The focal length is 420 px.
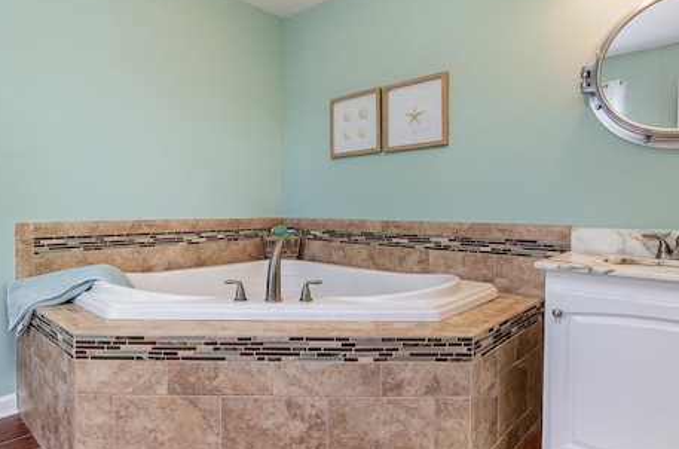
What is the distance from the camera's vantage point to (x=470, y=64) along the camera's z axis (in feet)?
7.52

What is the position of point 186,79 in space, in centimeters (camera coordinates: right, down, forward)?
(-97, -91, 255)

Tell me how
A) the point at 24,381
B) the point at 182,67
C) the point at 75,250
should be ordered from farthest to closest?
the point at 182,67 > the point at 75,250 > the point at 24,381

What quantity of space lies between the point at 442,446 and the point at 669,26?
1.80 m

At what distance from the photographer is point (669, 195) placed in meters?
1.79

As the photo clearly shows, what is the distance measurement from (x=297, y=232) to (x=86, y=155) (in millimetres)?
1459

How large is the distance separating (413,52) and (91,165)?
1911mm

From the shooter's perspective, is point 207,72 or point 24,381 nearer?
point 24,381

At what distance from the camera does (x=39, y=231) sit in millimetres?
1937

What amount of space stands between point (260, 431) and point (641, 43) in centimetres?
208

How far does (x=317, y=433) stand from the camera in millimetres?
1377

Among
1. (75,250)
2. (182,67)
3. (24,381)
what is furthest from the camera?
(182,67)

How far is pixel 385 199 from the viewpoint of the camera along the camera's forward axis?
104 inches

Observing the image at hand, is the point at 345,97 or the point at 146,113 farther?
the point at 345,97

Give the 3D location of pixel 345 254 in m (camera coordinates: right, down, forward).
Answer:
(0.03, 0.20, 2.81)

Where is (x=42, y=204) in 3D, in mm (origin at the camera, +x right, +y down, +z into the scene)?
(-1477, -100, 1954)

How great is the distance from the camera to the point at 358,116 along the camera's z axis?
8.95 feet

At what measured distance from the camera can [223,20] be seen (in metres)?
2.74

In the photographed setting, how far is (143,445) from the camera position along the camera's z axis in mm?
1337

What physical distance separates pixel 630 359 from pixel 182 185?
231 cm

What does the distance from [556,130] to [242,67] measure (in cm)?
198

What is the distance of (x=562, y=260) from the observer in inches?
64.1
